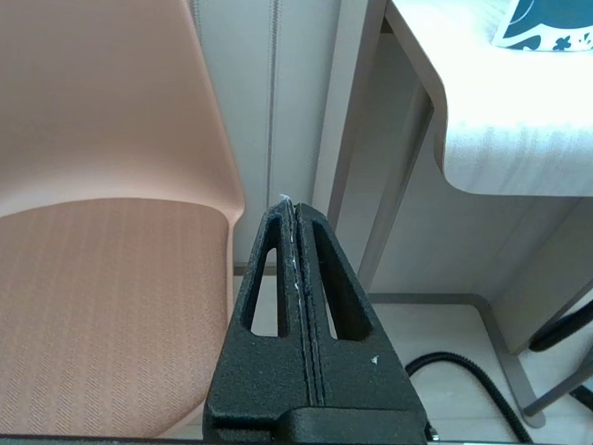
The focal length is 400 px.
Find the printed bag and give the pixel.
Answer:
(567, 28)

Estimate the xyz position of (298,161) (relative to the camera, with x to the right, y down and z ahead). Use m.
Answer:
(0.002, -0.119, 0.794)

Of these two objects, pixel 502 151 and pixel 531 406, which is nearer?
pixel 502 151

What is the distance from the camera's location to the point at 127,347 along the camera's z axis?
44.5 cm

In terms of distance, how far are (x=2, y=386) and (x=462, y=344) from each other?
2.878 feet

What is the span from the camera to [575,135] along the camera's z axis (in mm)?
290

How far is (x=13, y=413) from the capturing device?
0.399 meters

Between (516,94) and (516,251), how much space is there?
27.03 inches

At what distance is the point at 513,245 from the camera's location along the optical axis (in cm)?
87.3

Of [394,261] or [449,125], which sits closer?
[449,125]

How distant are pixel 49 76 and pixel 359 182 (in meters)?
0.542

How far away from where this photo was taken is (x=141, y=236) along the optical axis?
56.2 cm

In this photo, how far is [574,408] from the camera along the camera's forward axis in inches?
34.04

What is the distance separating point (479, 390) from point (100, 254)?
2.627ft

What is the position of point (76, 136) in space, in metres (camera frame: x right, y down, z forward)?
(-0.310, -0.122, 0.543)

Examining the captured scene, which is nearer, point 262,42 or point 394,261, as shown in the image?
point 262,42

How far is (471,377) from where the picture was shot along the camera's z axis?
2.939 ft

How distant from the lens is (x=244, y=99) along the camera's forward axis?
68.7 centimetres
